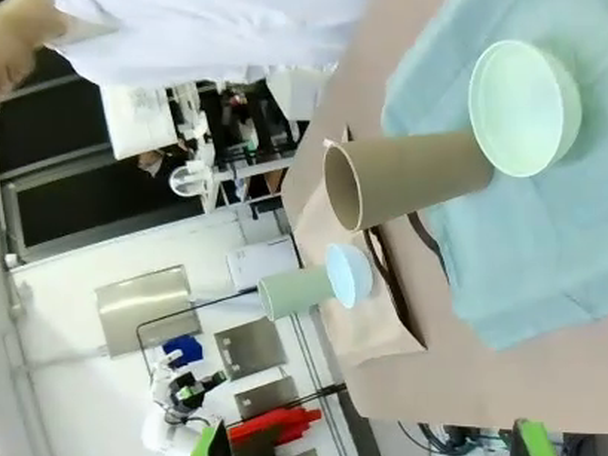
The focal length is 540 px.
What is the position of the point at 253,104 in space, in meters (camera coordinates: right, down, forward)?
(-0.310, -0.745, 3.204)

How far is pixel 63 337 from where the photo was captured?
4228mm

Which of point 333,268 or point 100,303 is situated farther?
point 100,303

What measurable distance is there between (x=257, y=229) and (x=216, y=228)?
367mm

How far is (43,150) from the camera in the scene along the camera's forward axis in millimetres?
4604

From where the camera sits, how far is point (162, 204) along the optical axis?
15.438ft

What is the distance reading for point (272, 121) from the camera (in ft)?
10.68

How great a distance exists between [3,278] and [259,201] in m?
2.37

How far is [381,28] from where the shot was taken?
27.19 inches

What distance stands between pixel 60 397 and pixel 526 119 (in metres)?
4.52

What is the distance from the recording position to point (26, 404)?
12.771 feet

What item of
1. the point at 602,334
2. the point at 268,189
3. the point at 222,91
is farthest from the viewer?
the point at 268,189

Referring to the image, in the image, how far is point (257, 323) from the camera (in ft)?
14.87

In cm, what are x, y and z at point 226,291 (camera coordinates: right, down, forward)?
(-66.0, 53.3, 453.6)

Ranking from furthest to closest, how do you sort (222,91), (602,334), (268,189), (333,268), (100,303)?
(100,303)
(268,189)
(222,91)
(333,268)
(602,334)

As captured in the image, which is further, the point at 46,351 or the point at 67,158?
the point at 67,158

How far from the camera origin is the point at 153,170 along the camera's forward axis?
14.252ft

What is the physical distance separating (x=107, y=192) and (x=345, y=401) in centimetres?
280.0

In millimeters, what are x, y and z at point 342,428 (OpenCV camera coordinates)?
(315, 1718, 4408)

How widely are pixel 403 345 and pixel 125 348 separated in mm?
3899

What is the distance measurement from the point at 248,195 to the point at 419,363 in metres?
3.10

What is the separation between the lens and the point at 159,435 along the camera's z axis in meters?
1.17
